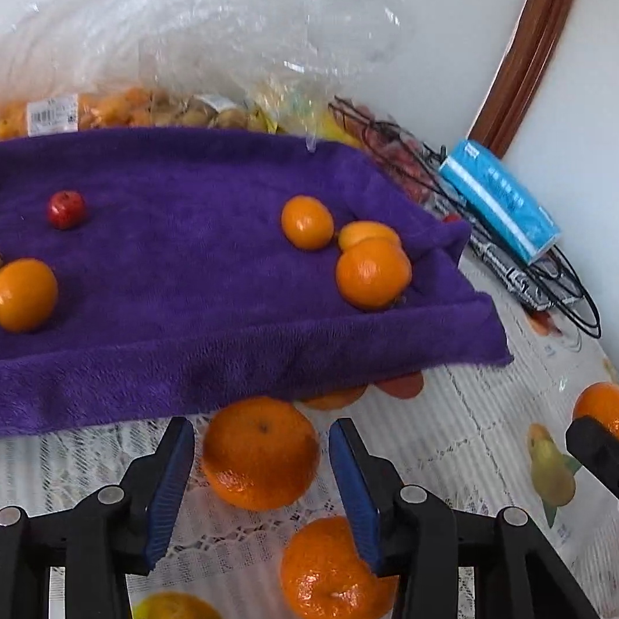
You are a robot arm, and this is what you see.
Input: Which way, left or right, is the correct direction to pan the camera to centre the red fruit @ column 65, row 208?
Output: Left
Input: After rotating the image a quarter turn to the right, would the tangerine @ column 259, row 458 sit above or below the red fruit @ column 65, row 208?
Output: Below
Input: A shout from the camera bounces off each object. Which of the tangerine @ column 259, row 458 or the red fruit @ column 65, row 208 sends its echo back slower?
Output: The red fruit
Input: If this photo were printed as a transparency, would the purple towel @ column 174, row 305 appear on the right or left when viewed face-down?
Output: Right
